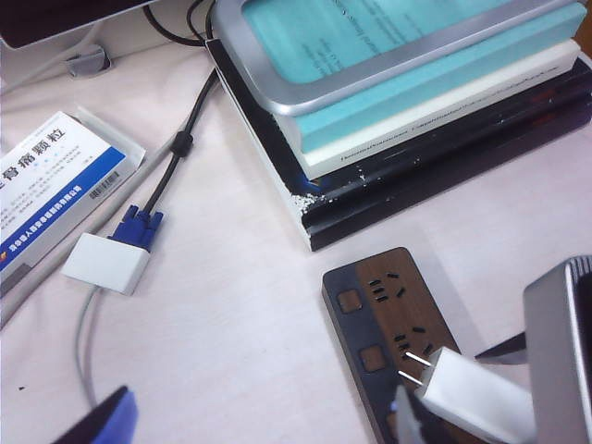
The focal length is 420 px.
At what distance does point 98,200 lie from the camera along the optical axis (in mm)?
382

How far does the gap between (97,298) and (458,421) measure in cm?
28.5

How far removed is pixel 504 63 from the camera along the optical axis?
0.335 m

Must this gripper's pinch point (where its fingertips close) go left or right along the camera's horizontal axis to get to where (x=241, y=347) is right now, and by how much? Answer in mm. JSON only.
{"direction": "left", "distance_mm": 39}

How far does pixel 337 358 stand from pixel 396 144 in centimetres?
17.5

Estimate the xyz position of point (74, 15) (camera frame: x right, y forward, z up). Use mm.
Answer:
(-121, 222, 110)

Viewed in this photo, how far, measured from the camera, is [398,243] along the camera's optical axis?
355 millimetres

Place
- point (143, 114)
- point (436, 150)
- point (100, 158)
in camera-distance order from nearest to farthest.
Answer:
point (436, 150)
point (100, 158)
point (143, 114)

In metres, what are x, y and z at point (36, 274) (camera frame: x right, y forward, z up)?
(-0.228, 0.360, -0.044)

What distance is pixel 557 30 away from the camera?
33.2cm

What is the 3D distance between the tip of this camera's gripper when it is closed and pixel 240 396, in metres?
0.235

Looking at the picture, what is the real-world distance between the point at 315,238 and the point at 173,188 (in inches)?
5.87

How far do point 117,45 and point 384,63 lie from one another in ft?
1.031

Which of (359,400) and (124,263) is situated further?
(124,263)

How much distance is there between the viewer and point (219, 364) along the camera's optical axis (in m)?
0.320

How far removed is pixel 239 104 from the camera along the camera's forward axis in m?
0.369

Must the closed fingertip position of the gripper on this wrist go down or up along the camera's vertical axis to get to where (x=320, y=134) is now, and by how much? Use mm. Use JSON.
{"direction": "up", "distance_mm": 102}

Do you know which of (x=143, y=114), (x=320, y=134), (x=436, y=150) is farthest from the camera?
(x=143, y=114)

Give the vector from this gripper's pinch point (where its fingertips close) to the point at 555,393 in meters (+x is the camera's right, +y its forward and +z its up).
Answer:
(0.087, 0.036, -0.015)

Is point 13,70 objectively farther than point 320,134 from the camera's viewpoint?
Yes

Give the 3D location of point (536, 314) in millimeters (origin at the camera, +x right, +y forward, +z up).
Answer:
(81, 147, -32)

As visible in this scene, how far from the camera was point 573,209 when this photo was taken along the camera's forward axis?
14.20 inches

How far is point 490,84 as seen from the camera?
336mm

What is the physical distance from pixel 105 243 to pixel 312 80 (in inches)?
8.49

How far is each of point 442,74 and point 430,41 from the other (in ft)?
0.089

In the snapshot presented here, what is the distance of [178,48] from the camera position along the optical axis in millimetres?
474
